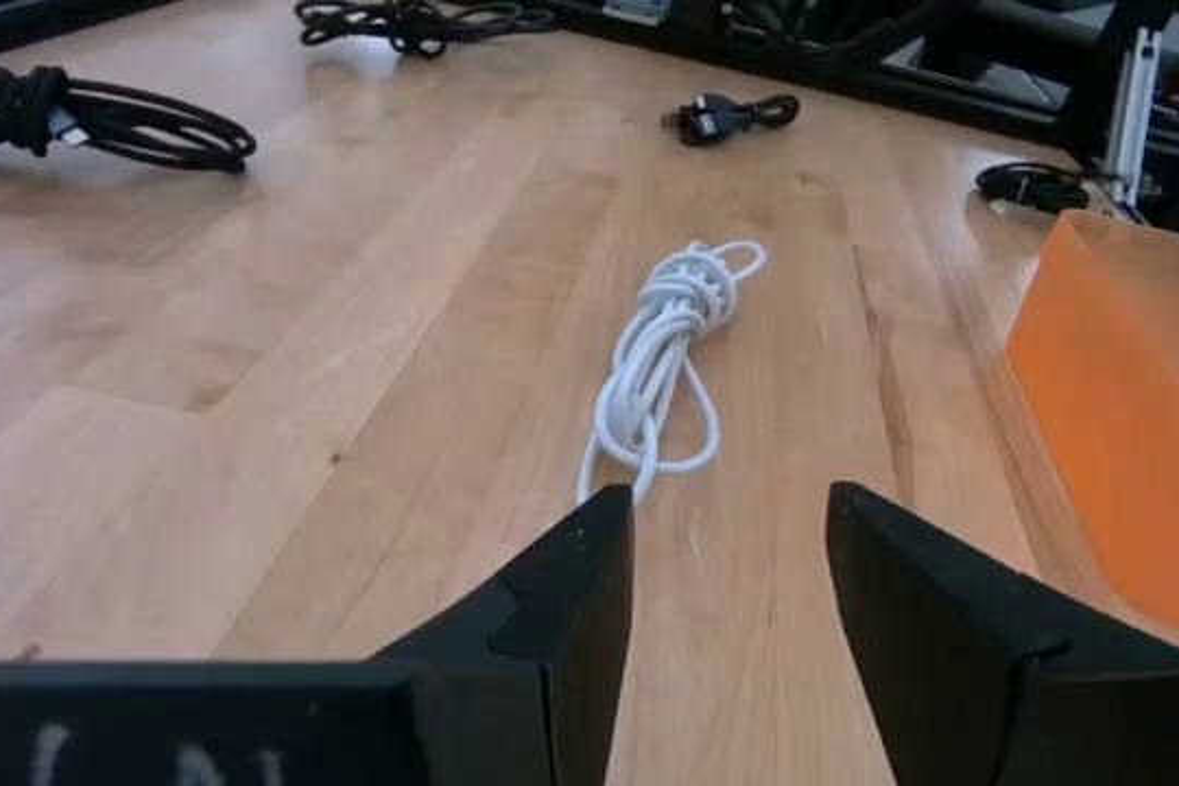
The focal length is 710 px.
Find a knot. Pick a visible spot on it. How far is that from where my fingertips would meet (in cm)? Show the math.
Where the fingertips would meet: at (726, 523), depth ≈ 11.0 cm
Knot: at (31, 94), depth ≈ 28.6 cm
Ahead = object depth - fingertip depth = 28.6 - 11.0 = 17.6 cm
Right of the fingertips ≈ -26.7 cm
Down from the fingertips ≈ -14.4 cm
Distance = sqrt(ahead^2 + right^2 + down^2) = sqrt(17.6^2 + (-26.7)^2 + (-14.4)^2) = 35.1 cm
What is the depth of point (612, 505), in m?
0.095
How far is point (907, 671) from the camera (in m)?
0.078
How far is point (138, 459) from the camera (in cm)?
20.9
